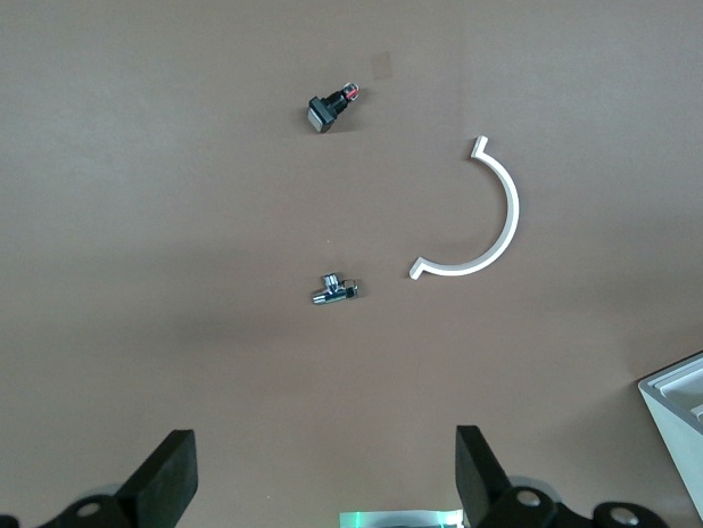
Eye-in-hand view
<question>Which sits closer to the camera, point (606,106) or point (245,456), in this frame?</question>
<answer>point (606,106)</answer>
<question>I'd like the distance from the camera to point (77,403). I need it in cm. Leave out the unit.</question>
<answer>63.6</answer>
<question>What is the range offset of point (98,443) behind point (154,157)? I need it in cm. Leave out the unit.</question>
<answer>9.3</answer>
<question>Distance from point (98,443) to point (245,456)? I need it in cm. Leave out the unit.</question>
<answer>22.0</answer>
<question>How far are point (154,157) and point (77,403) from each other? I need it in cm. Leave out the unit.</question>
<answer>37.7</answer>
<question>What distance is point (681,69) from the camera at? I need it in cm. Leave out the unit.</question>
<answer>51.8</answer>
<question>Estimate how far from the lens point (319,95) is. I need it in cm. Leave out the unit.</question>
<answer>53.6</answer>
